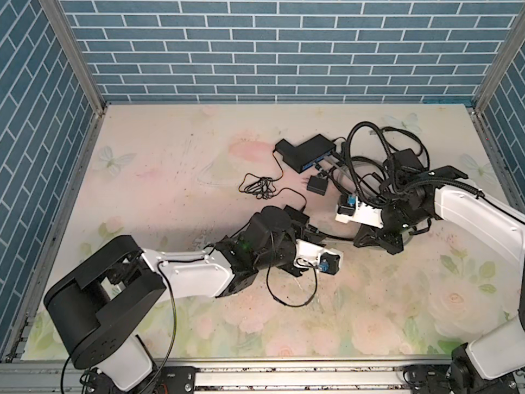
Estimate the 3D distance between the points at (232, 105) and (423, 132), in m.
0.59
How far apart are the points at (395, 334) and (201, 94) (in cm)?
84.9
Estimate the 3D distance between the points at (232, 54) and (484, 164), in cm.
76.8
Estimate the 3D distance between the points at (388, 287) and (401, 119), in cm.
52.9
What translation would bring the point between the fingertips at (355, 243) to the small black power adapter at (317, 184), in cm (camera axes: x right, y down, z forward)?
-6.1, -10.5, 18.5
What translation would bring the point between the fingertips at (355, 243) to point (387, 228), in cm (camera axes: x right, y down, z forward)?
4.5, -5.1, -8.6
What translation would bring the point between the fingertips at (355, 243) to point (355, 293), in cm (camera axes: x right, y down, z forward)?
0.5, 11.5, 2.5
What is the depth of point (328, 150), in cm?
109.1
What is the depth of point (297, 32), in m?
1.08
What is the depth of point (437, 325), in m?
0.83
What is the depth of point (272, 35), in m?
1.09
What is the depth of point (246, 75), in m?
1.20
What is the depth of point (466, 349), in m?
0.66
